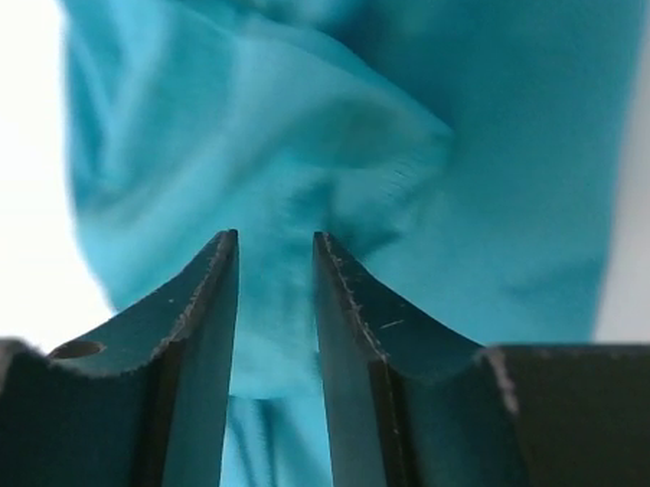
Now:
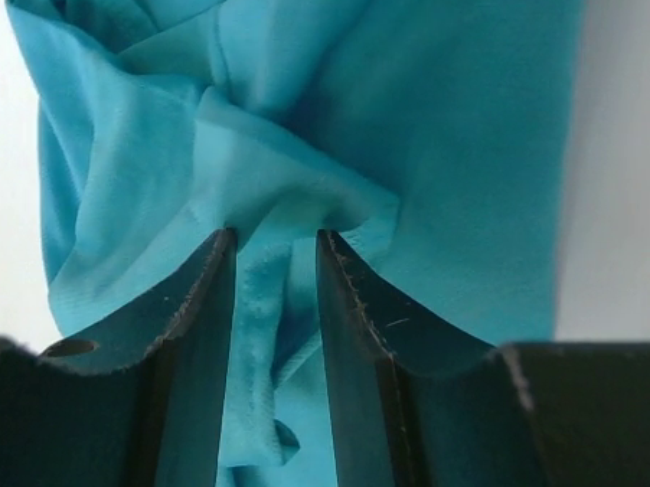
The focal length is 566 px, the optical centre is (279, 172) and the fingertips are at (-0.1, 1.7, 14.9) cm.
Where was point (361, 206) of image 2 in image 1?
[410, 129]
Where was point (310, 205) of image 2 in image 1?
[354, 129]
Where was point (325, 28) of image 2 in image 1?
out of view
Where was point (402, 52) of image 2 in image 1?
out of view
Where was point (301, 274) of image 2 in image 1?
[345, 204]
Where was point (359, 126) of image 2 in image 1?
[414, 44]
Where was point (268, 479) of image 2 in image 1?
[301, 414]
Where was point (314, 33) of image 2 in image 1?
out of view
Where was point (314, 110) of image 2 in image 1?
[367, 30]
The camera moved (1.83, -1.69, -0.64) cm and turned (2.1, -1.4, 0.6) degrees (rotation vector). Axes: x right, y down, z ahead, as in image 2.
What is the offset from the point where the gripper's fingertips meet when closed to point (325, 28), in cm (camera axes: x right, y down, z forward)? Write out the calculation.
Match in image 1: out of view, so can't triangulate
Depth by eye ≈ 15.0 cm
Right of the camera = (x - centre x) × depth / focal length = (325 - 279) × 15.0 / 566 = 1.2 cm
Down from the camera = (y - centre y) × depth / focal length = (28 - 172) × 15.0 / 566 = -3.8 cm
Offset = (right, down, depth) - fingertips = (1.2, -3.8, 15.0) - (-0.1, 1.7, 14.9) = (1.3, -5.5, 0.1) cm
Would the fingertips close on that exact spot? no
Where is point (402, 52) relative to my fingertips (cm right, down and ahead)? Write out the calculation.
Match in image 1: out of view, so can't triangulate
Depth by eye ≈ 15.2 cm
Right of the camera = (x - centre x) × depth / focal length = (402 - 279) × 15.2 / 566 = 3.3 cm
Down from the camera = (y - centre y) × depth / focal length = (52 - 172) × 15.2 / 566 = -3.2 cm
Offset = (right, down, depth) - fingertips = (3.3, -3.2, 15.2) - (-0.1, 1.7, 14.9) = (3.4, -4.9, 0.3) cm
Would the fingertips close on that exact spot? no
